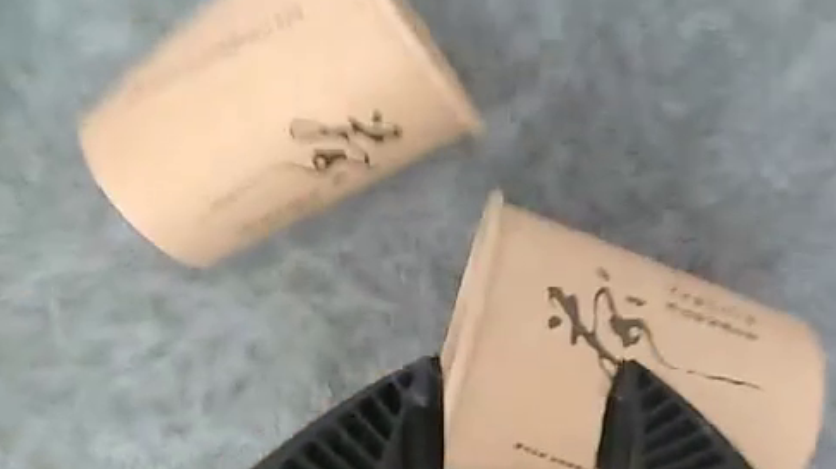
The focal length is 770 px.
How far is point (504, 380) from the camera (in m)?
0.15
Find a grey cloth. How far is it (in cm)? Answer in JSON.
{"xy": [743, 62], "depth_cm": 23.9}
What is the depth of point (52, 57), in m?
0.25
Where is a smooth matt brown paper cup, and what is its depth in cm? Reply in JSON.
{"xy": [307, 83], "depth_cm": 18.1}
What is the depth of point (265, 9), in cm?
18.1
